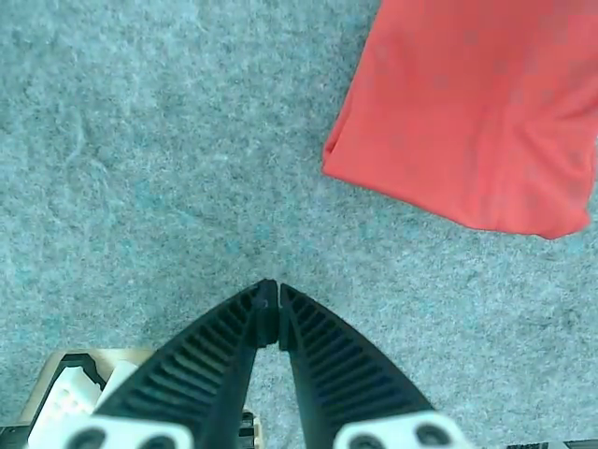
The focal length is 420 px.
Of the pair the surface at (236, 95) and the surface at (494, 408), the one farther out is the surface at (494, 408).
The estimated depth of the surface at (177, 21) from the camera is 0.208 m.
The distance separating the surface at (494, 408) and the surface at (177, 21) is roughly 0.311 m.
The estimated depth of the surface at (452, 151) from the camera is 0.211 m.
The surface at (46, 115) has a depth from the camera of 0.218 m.
